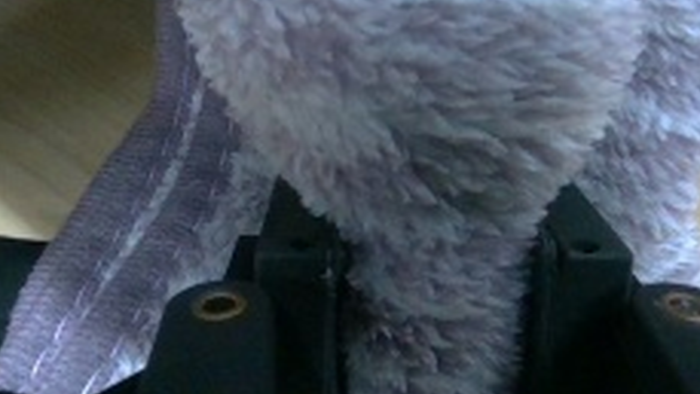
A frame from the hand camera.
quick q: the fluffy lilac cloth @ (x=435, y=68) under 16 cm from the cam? yep
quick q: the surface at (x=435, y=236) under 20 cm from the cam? yep
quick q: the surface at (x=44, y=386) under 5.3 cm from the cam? nope
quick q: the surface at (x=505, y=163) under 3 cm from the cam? nope
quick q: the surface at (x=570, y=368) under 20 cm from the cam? yep
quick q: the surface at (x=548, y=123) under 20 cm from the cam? yep
